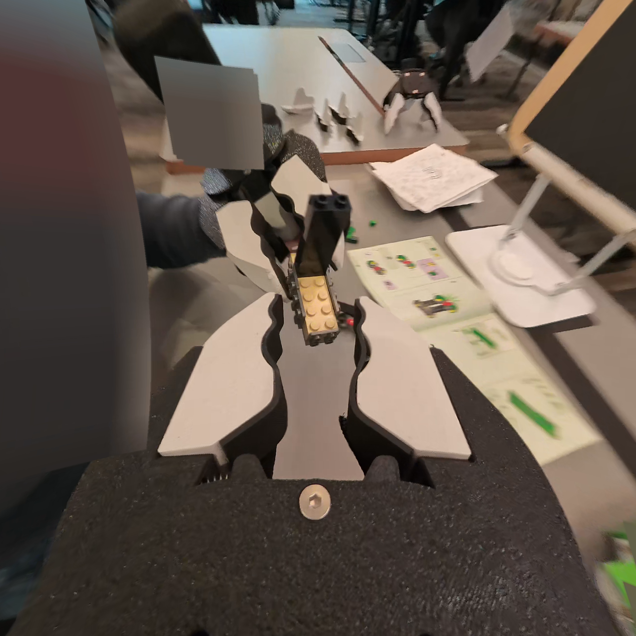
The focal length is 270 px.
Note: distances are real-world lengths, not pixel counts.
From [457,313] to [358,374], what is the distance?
1.249 ft

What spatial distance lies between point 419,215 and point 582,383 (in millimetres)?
393

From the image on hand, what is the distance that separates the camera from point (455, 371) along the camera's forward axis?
3.28 inches

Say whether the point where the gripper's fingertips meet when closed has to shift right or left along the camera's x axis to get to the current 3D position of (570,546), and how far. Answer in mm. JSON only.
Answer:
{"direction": "right", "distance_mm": 45}

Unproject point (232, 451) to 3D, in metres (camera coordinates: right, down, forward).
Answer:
(-0.020, 0.032, 0.063)

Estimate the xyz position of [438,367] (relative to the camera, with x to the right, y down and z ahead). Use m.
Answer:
(0.038, 0.016, 0.084)

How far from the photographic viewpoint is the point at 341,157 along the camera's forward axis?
645 millimetres

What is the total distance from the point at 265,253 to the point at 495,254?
49.4 cm

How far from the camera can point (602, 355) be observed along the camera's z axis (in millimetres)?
393

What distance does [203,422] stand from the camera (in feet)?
0.221

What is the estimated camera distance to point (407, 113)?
784mm

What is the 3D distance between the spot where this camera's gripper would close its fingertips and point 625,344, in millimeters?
538

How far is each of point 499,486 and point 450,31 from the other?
397.7 centimetres

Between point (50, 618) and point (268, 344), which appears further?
point (268, 344)

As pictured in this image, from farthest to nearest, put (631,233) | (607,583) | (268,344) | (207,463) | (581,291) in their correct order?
(581,291) > (631,233) > (607,583) > (268,344) > (207,463)

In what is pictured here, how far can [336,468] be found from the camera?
29.8cm

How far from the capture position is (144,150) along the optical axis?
76.72 inches

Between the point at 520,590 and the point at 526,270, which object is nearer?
the point at 520,590

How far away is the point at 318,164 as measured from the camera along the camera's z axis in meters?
0.170

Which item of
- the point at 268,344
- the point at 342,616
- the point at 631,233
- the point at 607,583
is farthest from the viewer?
the point at 631,233

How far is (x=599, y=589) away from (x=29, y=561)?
566mm

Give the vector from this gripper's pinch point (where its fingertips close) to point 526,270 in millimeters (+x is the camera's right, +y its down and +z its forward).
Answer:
(365, -74, 325)

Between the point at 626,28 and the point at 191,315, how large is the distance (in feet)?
2.118

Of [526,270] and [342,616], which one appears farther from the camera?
[526,270]

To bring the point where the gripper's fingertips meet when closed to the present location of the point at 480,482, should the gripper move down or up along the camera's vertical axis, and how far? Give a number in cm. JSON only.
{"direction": "down", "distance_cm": 4.4}

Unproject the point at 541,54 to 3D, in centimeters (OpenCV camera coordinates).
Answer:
(304.7, -359.3, 363.3)

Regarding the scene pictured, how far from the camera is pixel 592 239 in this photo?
63.54 inches
